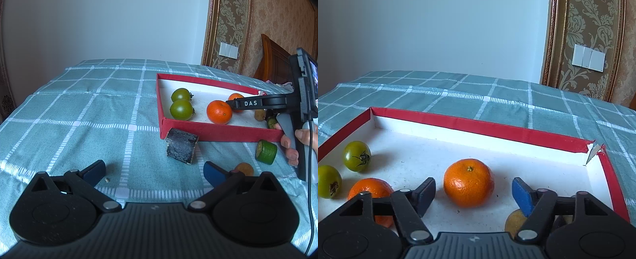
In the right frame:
When the yellowish fruit at column 514, row 220 and the red-walled tray at column 480, row 126 are compared by camera distance, the farther is the red-walled tray.
When pixel column 483, row 37 and pixel column 487, row 90 are compared by camera distance, the farther is pixel column 483, row 37.
When pixel column 579, row 48 and pixel column 474, row 175 are compared by camera distance, the farther is pixel column 579, row 48.
When pixel column 378, row 84 and pixel column 490, row 7 are compared by camera distance, the farther is pixel column 490, row 7.
The vector from the red-walled tray at column 480, row 126 to the yellowish fruit at column 514, row 220 has a length of 12.2 centimetres.
From where the picture was taken, pixel column 468, row 212 is about 15.0 centimetres away.
